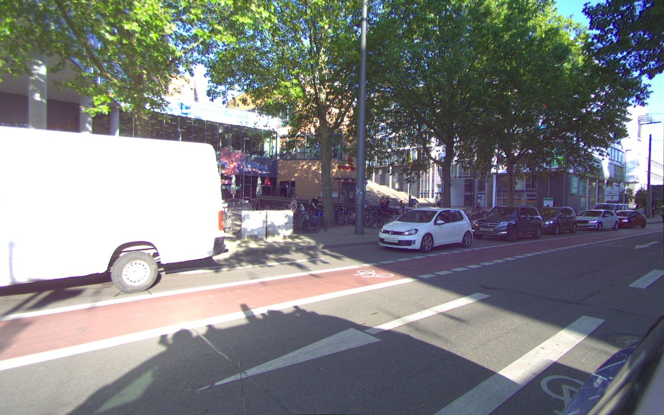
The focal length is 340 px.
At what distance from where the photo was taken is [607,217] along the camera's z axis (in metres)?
24.0

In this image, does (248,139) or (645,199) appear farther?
(645,199)

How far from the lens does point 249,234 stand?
12.0 m

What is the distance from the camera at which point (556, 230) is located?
19.8 meters

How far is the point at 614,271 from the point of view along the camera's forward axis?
26.1ft

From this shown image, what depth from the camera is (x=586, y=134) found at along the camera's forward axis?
28.9m

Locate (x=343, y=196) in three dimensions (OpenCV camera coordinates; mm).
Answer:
(2381, -1010, 50595)

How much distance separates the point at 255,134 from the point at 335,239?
129ft

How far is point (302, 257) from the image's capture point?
9.47m

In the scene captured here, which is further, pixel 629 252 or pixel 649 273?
pixel 629 252

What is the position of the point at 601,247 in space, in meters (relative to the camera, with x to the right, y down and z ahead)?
(10.19, 1.57, 12.78)

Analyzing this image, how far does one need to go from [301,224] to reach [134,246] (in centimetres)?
973

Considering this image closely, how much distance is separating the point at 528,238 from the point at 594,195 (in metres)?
63.5

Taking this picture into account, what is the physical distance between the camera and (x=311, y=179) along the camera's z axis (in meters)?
45.1

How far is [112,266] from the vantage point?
5603 mm

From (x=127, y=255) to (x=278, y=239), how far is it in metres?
6.85

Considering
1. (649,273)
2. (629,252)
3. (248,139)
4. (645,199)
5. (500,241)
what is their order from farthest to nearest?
(645,199) > (248,139) > (500,241) > (629,252) > (649,273)

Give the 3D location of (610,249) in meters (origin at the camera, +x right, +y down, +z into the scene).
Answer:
(10.05, 1.56, 12.18)

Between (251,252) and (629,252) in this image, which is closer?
(251,252)

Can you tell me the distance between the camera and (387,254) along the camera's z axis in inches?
410

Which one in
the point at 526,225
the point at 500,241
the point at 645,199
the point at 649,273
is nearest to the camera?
the point at 649,273

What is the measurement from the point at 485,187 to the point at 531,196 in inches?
450

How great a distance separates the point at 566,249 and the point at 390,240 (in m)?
6.10
